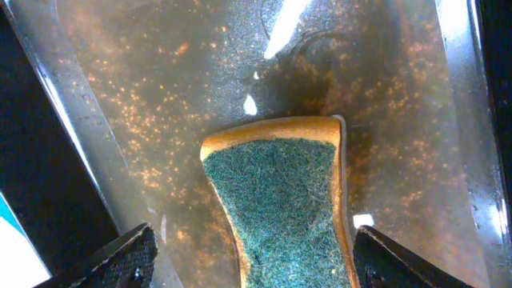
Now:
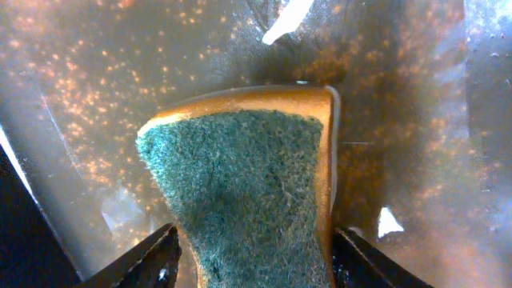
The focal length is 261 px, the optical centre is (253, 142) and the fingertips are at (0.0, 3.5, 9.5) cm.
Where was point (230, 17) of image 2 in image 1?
[262, 63]
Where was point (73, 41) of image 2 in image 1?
[138, 78]
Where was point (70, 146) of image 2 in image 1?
[129, 157]
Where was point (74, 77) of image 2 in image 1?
[136, 105]
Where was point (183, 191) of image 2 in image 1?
[236, 198]
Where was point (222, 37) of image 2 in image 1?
[255, 77]
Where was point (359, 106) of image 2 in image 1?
[359, 130]
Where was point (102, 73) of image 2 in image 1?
[158, 102]
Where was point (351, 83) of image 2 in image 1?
[353, 113]
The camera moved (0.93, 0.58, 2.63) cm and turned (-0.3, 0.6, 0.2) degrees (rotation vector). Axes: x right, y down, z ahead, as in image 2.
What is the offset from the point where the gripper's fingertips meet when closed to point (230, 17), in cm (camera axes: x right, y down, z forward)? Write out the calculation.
Same point in image 1: (262, 63)
Lens distortion: small
Corrected for the turn = (262, 63) rotated by (0.3, -0.6, -0.2) degrees = (259, 62)
Shift in y = 62 − 17 = 45 px
Pixels from centre = 62 − 142 = -80 px
Depth = (focal length × move down − pixels from centre × move ahead) / shift = (261 × 0.58 − (-80) × 2.63) / 45 = (151.38 − (-210.4)) / 45 = 361.78 / 45 = 8.0 cm
Right of the camera = (x − centre x) × depth / focal length = (230 − 253) × 8.0 / 261 = -0.7 cm
Down from the camera = (y − centre y) × depth / focal length = (17 − 142) × 8.0 / 261 = -3.8 cm
Offset = (right, down, depth) − fingertips = (-0.7, -3.8, 8.0) − (0.0, 3.5, 9.5) = (-0.7, -7.3, -1.5) cm
If I closed now, would that point be between the fingertips? no
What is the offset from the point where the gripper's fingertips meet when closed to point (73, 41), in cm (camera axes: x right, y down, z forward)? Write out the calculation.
Same point in image 1: (138, 78)
Lens distortion: small
Corrected for the turn = (138, 78) rotated by (0.3, -0.6, -0.2) degrees = (134, 77)
Shift in x = 134 − 73 = 61 px
Pixels from centre = 134 − 253 = -119 px
Depth = (focal length × move right − pixels from centre × move ahead) / shift = (261 × 0.93 − (-119) × 2.63) / 61 = (242.73 − (-312.97)) / 61 = 555.7 / 61 = 9.1 cm
Right of the camera = (x − centre x) × depth / focal length = (73 − 253) × 9.1 / 261 = -6.3 cm
Down from the camera = (y − centre y) × depth / focal length = (41 − 142) × 9.1 / 261 = -3.5 cm
Offset = (right, down, depth) − fingertips = (-6.3, -3.5, 9.1) − (0.0, 3.5, 9.5) = (-6.3, -7.0, -0.4) cm
If I closed now, would that point be between the fingertips? no
